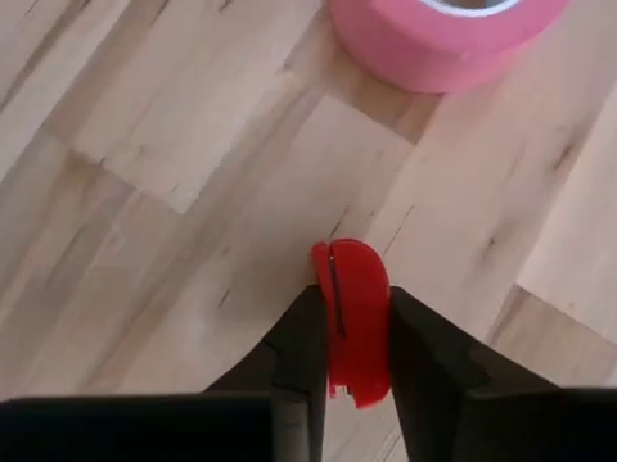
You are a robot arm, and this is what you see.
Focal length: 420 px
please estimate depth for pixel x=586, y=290 11.1 centimeters.
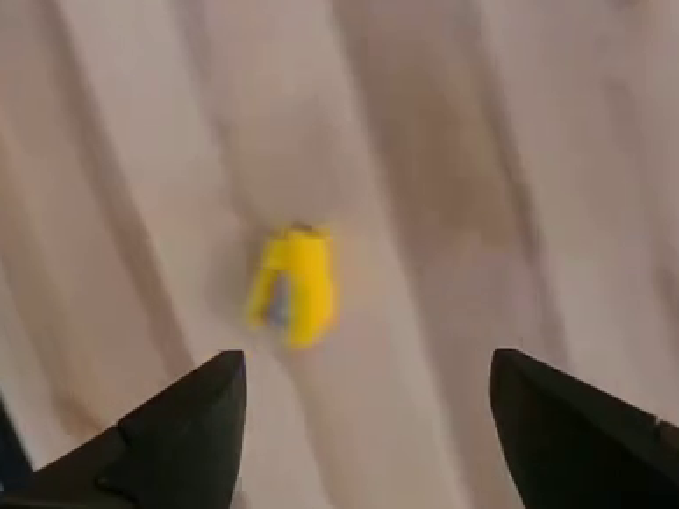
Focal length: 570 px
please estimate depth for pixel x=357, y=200 19.4 centimeters.
